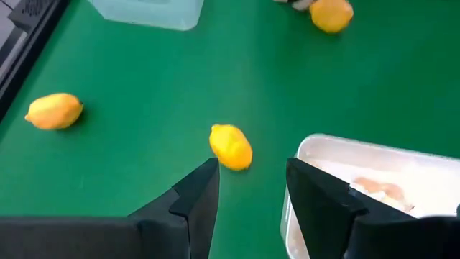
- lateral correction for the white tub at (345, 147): right
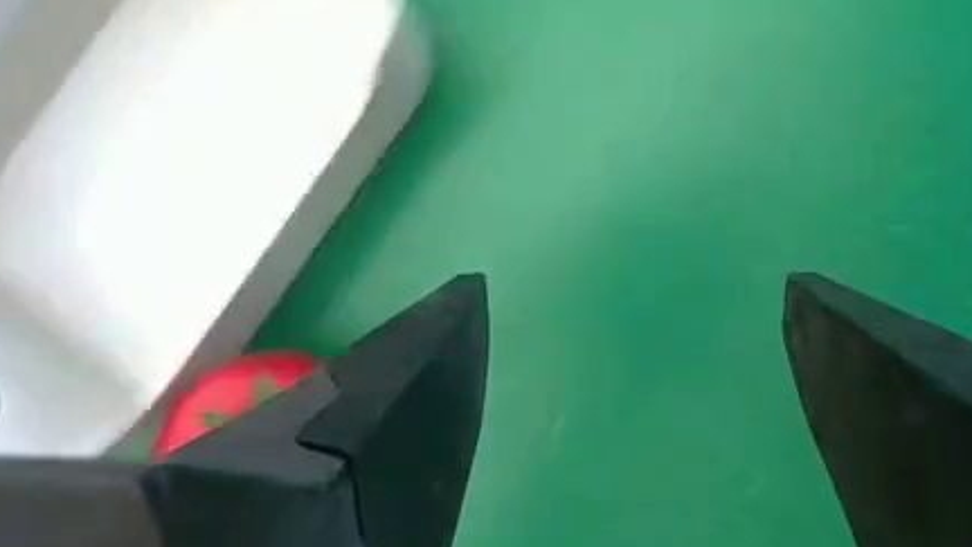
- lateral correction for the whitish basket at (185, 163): left
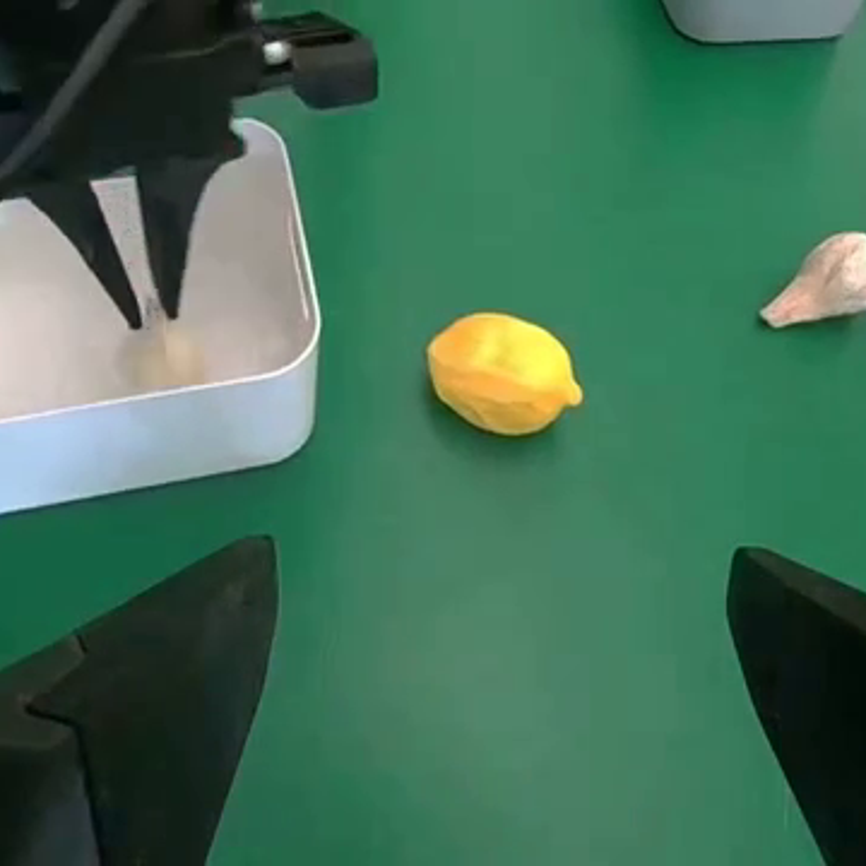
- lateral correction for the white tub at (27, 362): left
